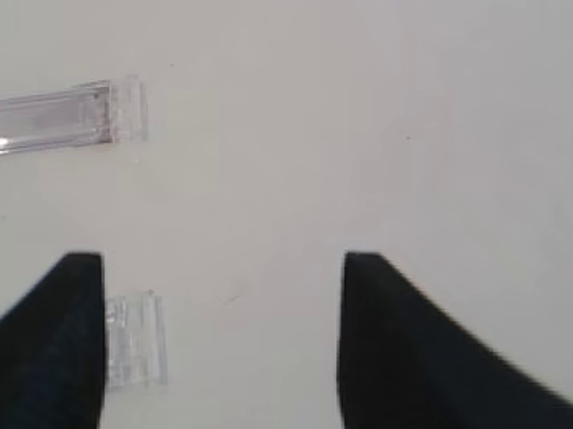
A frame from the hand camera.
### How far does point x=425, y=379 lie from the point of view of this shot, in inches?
3.3 inches, roughly.

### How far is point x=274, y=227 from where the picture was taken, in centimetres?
It's 36.5 centimetres away.

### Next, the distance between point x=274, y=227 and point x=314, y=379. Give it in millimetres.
Somewhere around 73 millimetres.

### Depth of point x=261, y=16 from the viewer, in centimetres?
43.6 centimetres from the camera.

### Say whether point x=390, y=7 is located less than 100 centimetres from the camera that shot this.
yes

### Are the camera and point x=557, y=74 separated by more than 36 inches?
no

